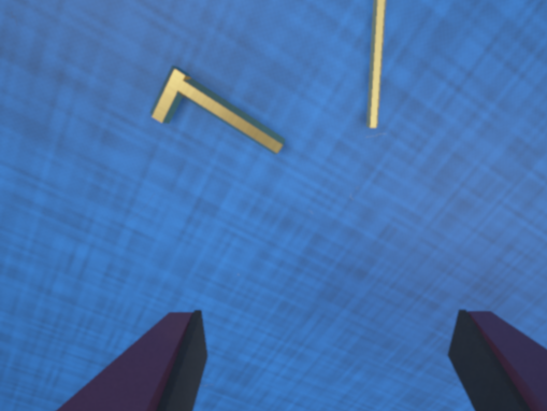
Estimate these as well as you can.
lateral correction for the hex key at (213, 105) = left
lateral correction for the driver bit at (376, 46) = right
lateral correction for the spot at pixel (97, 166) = left
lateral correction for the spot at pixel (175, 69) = left
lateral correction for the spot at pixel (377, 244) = right
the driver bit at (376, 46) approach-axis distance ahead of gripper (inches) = 3.1
